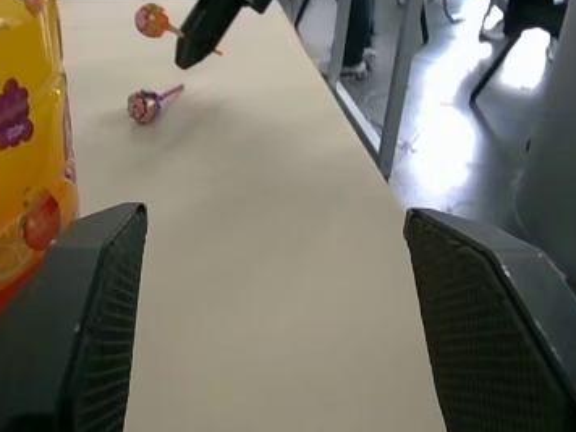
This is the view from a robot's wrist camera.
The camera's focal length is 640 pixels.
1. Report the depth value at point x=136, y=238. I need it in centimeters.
10.3 cm
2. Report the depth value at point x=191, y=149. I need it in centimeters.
48.1 cm
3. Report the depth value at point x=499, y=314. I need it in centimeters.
7.4 cm
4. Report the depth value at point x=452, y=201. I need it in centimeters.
180.9 cm
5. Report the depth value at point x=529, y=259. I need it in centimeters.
7.9 cm
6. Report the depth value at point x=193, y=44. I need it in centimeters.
53.3 cm
